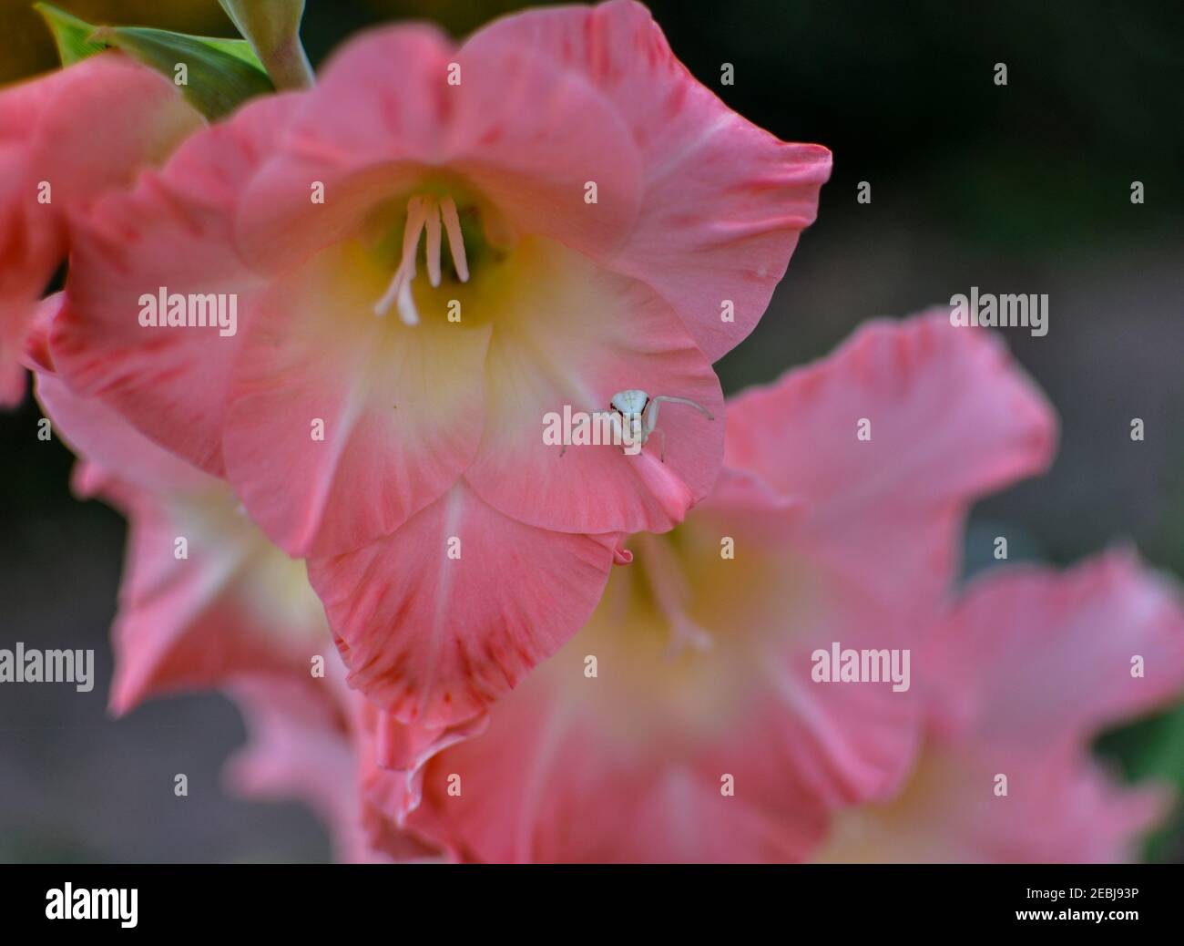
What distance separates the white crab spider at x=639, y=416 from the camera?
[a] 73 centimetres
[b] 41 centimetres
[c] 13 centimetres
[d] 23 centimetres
[d] 23 centimetres
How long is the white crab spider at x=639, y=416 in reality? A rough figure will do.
2 centimetres
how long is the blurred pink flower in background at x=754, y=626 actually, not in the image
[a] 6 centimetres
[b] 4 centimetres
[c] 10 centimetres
[c] 10 centimetres
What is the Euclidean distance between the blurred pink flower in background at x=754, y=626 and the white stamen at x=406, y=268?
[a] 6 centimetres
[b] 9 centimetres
[b] 9 centimetres
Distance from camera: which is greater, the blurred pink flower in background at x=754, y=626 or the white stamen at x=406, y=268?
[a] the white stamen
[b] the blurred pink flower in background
[b] the blurred pink flower in background
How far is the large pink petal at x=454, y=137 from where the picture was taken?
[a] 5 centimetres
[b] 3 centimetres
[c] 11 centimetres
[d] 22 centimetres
[d] 22 centimetres
